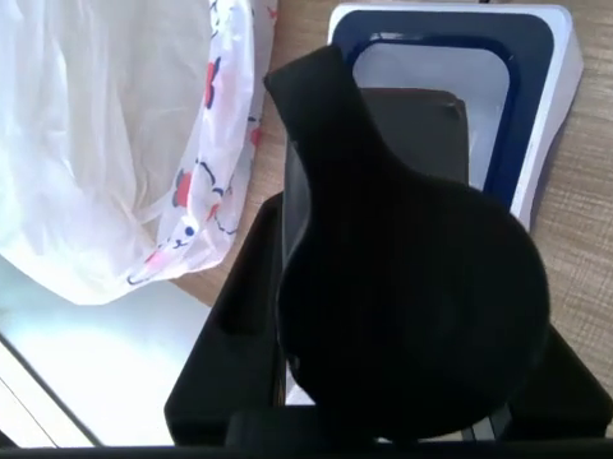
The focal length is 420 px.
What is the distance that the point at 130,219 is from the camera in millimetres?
340

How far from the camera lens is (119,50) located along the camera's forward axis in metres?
0.352

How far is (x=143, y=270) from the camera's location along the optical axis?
260 mm

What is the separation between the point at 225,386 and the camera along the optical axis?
0.074 metres

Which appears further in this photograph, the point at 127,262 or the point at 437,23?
the point at 127,262

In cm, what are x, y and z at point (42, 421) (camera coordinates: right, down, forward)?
(-132.4, 96.8, 214.6)

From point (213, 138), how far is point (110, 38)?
192mm

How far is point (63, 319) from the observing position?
200.1 cm

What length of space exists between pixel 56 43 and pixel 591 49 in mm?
346

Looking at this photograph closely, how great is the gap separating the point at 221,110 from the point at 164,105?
131 mm

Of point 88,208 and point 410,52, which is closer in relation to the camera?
point 410,52

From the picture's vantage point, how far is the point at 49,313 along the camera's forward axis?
6.789ft

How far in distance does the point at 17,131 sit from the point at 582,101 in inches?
13.64

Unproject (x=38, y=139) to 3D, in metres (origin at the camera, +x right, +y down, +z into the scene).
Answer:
(-0.192, -0.065, 0.307)

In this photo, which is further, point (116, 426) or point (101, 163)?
point (116, 426)

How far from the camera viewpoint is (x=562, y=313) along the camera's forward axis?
19.0 cm

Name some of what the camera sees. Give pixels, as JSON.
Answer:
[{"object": "box", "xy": [423, 120]}]

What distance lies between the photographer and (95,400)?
186.5 cm
